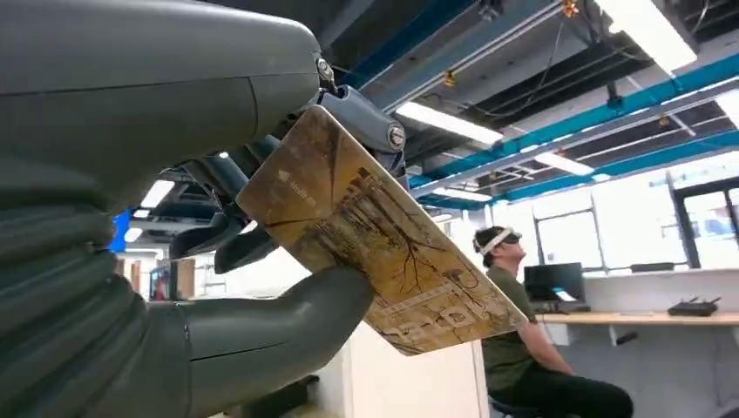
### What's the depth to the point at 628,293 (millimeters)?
Looks like 2259 millimeters.

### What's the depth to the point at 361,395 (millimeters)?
Looks like 360 millimeters.

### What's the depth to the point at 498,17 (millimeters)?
Looks like 2351 millimeters.

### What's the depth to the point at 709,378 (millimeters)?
Looks like 1812 millimeters.

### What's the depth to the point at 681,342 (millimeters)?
Looks like 1916 millimeters.

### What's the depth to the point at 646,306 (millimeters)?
Looks like 2170 millimeters.

